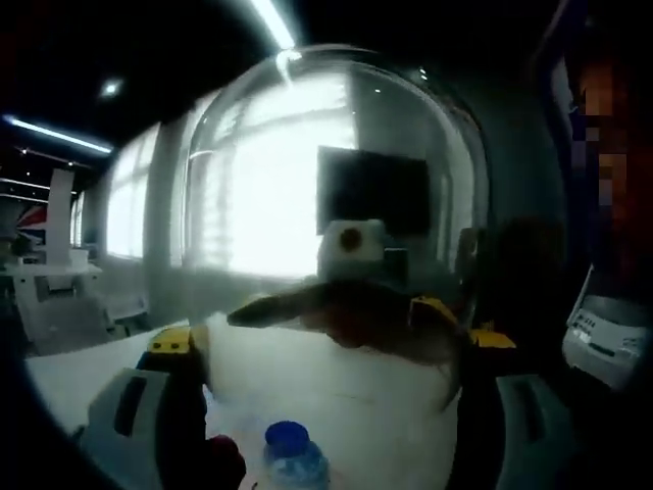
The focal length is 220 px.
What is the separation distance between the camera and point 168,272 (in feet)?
5.536

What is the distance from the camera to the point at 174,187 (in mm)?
1726

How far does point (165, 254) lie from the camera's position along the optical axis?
1705mm

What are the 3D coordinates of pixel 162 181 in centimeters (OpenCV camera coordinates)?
(-186.7, -60.9, 178.2)

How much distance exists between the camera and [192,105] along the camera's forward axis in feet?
5.832

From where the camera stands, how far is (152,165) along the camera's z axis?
6.065 feet

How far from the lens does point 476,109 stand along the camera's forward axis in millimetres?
1112

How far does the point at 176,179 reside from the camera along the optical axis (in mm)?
1732

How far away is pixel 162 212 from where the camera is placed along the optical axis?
5.738 feet

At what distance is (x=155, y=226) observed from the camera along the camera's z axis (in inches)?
69.45
